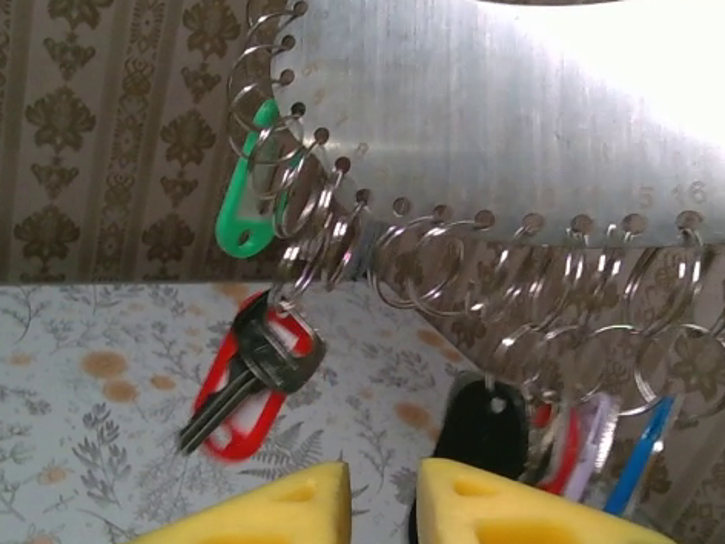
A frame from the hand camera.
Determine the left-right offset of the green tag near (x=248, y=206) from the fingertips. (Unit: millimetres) 34 to the left
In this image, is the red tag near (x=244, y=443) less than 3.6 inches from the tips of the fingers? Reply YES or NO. YES
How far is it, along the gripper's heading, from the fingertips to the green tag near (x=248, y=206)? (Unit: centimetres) 7.9
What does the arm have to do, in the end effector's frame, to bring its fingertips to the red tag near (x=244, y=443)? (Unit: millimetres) 32 to the left, then 27 down, then 41 forward
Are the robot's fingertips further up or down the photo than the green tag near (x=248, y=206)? down
